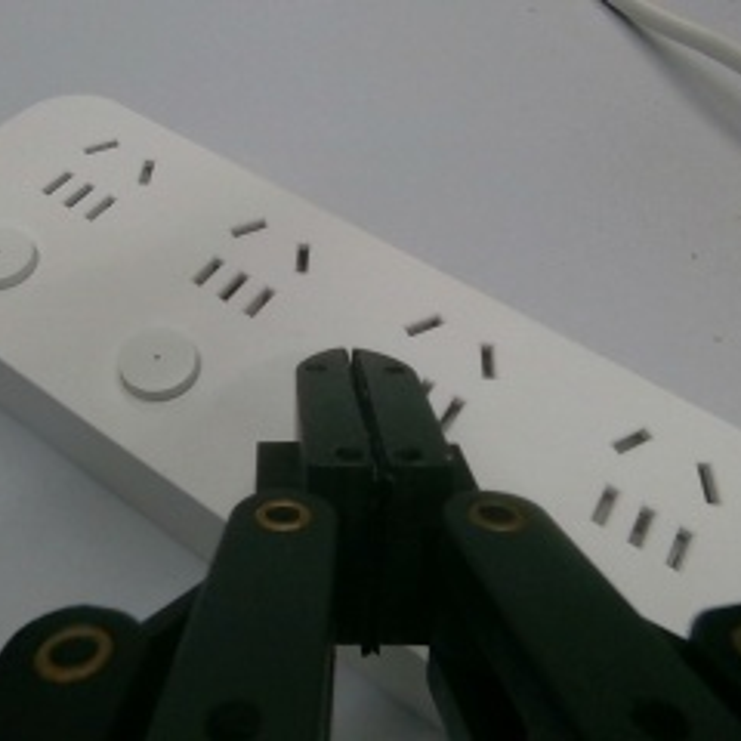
**Reading the objects left to right like words in a sentence, does the round button at (159,365) come before or after the power strip?**
before

**In a left-right mirrored copy of the photo, which side of the power strip is the round button at (159,365) on, right or left?**
right

